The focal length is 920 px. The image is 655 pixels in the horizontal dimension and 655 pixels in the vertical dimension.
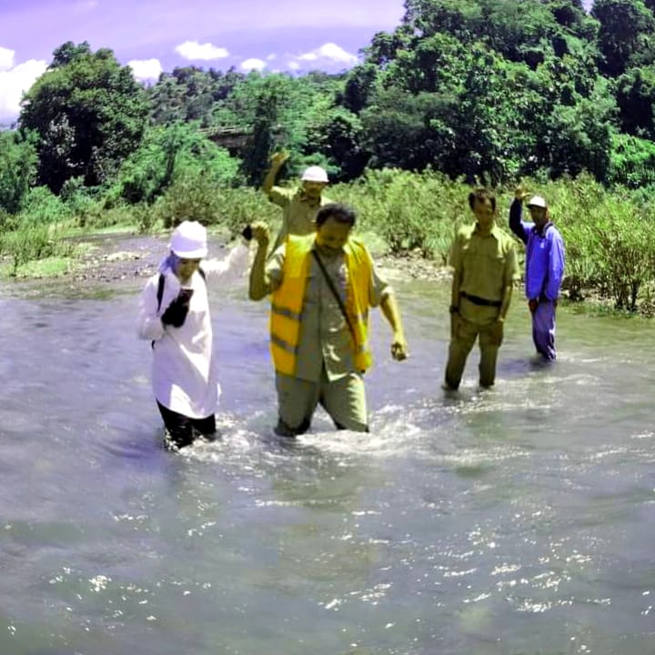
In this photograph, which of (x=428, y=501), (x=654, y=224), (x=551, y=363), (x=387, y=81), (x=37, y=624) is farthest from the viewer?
(x=387, y=81)

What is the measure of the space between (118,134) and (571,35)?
29.4 metres

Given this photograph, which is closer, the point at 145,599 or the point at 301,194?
the point at 145,599

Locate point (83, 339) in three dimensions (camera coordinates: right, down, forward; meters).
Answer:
(-3.06, 0.15, 11.57)

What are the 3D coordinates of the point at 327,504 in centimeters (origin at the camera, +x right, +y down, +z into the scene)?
(0, 97, 507)

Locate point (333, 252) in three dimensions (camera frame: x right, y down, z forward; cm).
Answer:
(4, -46, 564)

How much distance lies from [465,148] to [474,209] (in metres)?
28.0

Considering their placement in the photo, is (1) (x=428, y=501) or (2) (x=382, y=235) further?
(2) (x=382, y=235)

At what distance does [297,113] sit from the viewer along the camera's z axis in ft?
136

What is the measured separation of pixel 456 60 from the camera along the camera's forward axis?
120 ft

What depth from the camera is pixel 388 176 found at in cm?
2317

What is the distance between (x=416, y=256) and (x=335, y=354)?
41.7 ft

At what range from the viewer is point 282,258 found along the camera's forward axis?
18.7ft

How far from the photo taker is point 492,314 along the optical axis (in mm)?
7547

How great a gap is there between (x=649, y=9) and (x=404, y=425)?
61.7m

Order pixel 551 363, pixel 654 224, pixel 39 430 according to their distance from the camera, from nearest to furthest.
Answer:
pixel 39 430, pixel 551 363, pixel 654 224

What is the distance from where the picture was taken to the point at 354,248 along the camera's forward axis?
18.7 ft

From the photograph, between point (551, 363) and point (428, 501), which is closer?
point (428, 501)

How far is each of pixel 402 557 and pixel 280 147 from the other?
37.1 m

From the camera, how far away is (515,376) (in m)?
8.67

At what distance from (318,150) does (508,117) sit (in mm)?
10102

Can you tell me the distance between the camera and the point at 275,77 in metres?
40.3

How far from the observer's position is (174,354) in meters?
5.49
